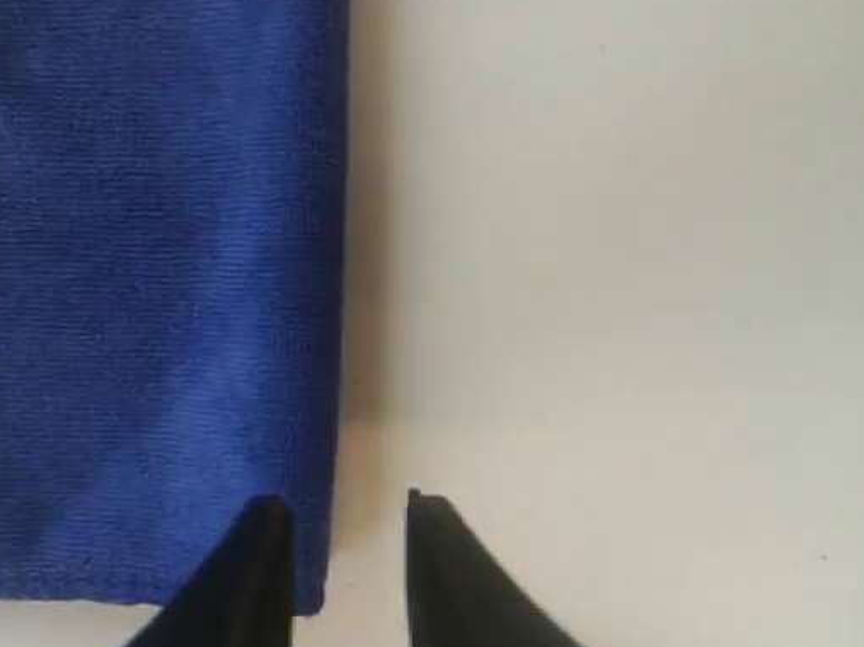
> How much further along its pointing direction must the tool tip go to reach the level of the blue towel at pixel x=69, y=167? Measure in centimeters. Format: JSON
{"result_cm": 6.9}
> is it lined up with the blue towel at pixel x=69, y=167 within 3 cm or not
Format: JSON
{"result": false}
